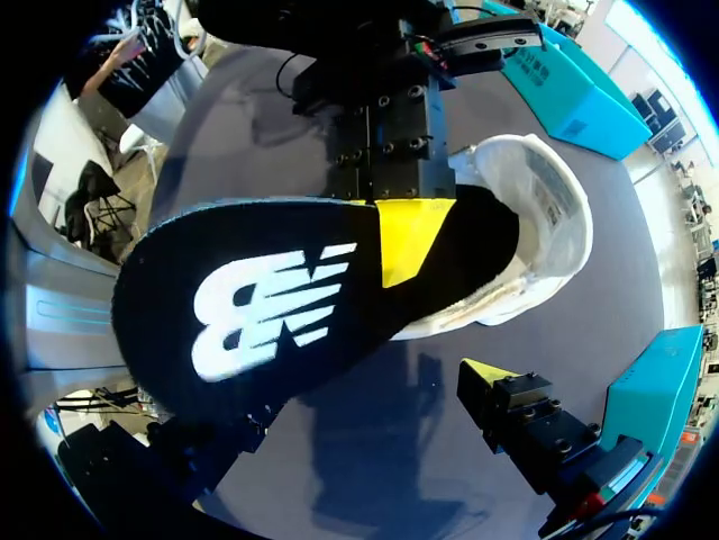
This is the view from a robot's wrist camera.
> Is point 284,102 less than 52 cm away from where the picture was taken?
yes
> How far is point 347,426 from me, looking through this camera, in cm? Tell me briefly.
18.9 cm, roughly.
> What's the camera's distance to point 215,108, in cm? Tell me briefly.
It's roughly 26.0 cm from the lens.
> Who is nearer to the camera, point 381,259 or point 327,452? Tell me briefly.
Point 381,259.
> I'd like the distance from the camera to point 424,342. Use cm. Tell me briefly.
Close to 20.5 cm.
